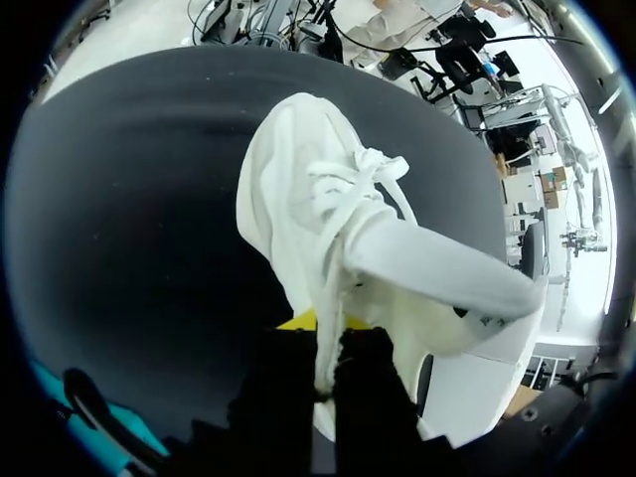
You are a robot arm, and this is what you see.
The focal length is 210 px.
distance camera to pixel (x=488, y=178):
38.6 cm
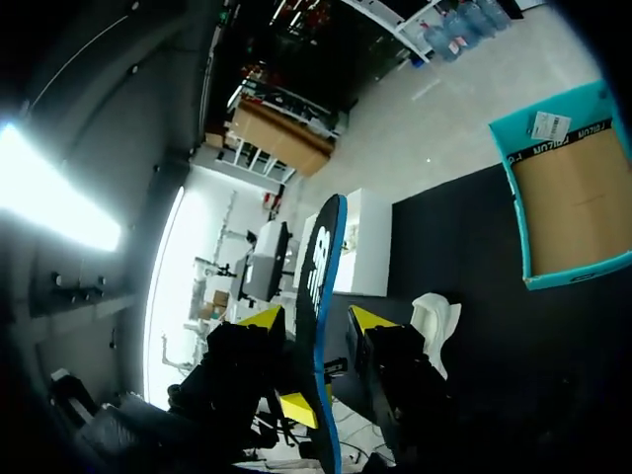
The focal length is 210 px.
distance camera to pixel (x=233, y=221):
452.3 cm
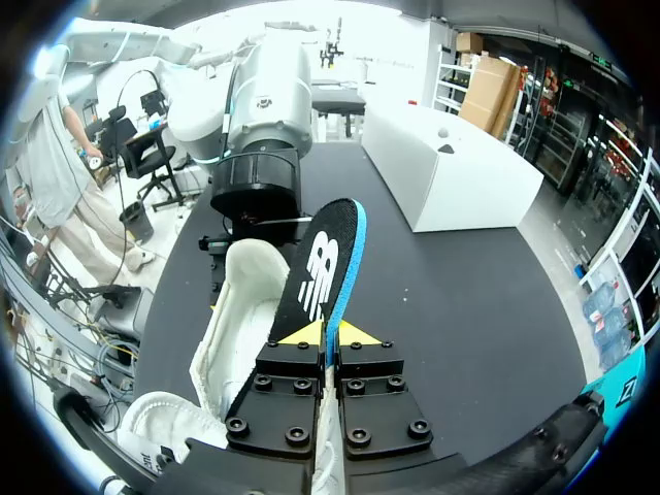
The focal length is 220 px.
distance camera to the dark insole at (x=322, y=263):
12.9 cm
